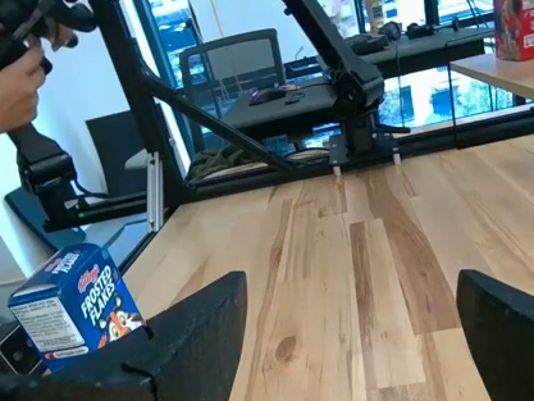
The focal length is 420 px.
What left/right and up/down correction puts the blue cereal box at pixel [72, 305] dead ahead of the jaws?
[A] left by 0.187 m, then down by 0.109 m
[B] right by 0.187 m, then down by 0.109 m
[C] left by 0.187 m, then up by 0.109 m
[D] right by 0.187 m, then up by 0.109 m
A
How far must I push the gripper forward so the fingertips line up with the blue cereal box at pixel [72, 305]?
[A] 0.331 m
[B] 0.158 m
B
